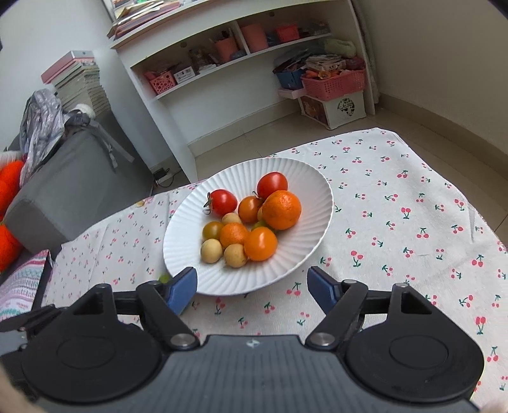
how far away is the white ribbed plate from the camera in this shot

23.4 centimeters

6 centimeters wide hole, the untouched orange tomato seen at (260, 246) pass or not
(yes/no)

yes

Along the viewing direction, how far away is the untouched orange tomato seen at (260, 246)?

22.9 centimeters

